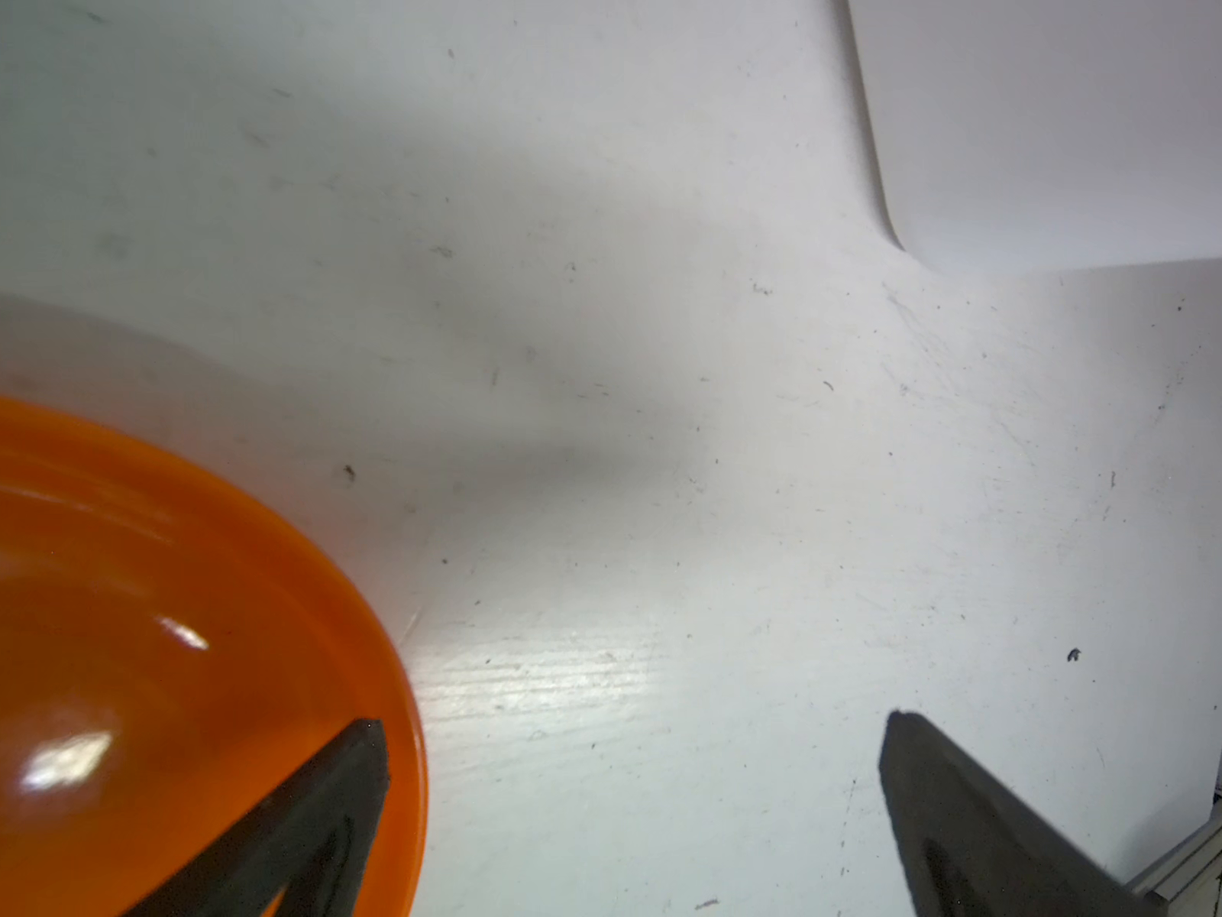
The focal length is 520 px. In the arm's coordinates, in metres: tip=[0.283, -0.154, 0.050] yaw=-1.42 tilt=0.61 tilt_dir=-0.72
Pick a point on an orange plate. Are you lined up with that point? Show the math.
Orange plate: at (114, 635)
Going straight down, the gripper lands at: (553, 648)
Gap right in the picture ≈ -0.080 m
Gap up in the picture ≈ 0.022 m
Picture right, in the arm's axes = (cos(yaw), sin(yaw)) = (cos(-1.42), sin(-1.42)) = (0.150, -0.989)
Picture up, in the arm's axes = (-sin(yaw), cos(yaw)) = (0.989, 0.150)
Move = gap right * picture right + gap up * picture up = -0.080 * (0.150, -0.989) + 0.022 * (0.989, 0.150) = (0.010, 0.082) m
Goal = tip + move = (0.283, -0.154) + (0.010, 0.082) = (0.293, -0.072) m
Distance to move = sqrt(0.010^2 + 0.082^2) = 0.083 m
Lined up (within 0.02 m)? 0.083 >= 0.02, so no
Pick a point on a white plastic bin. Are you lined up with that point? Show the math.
White plastic bin: at (1105, 119)
Going straight down, the gripper lands at: (553, 648)
Gap right in the picture ≈ 0.096 m
Gap up in the picture ≈ 0.114 m
Picture right, in the arm's axes = (cos(yaw), sin(yaw)) = (cos(-1.42), sin(-1.42)) = (0.150, -0.989)
Picture up, in the arm's axes = (-sin(yaw), cos(yaw)) = (0.989, 0.150)
Move = gap right * picture right + gap up * picture up = 0.096 * (0.150, -0.989) + 0.114 * (0.989, 0.150) = (0.127, -0.078) m
Goal = tip + move = (0.283, -0.154) + (0.127, -0.078) = (0.410, -0.232) m
Distance to move = sqrt(0.127^2 + (-0.078)^2) = 0.149 m
Lined up (within 0.02 m)? 0.149 >= 0.02, so no
